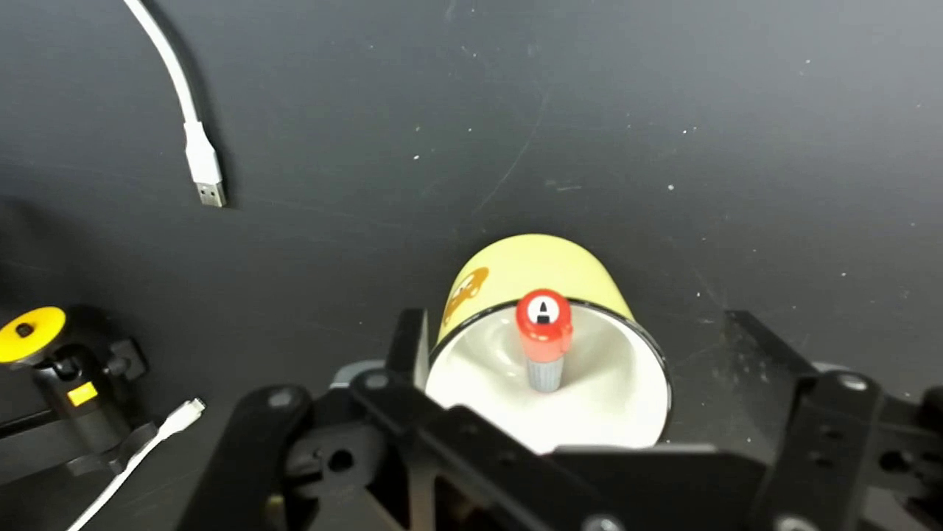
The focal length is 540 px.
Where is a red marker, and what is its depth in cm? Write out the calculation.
Position in the image: (545, 318)
Edges: (522, 345), (571, 334)
Apparent size = √((571 - 522)² + (345 - 334)²) = 50 px
Real size ≈ 1.7 cm
Depth = focal length · real size / apparent size = 540 · 1.7 / 50 = 18.4 cm
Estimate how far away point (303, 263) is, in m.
0.280
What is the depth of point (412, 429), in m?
0.094
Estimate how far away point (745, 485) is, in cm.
8.8
